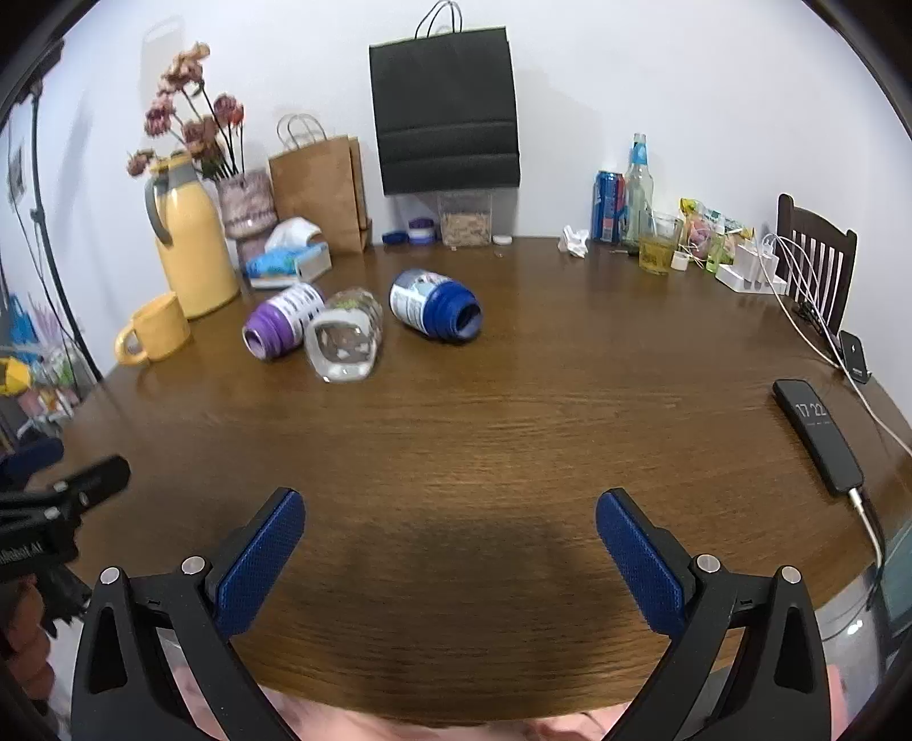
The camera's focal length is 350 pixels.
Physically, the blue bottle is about 10.4 centimeters in length.
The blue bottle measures 6.1 centimeters across.
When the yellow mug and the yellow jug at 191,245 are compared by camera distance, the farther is the yellow jug.
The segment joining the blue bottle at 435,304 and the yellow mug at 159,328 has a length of 42.5 centimeters.
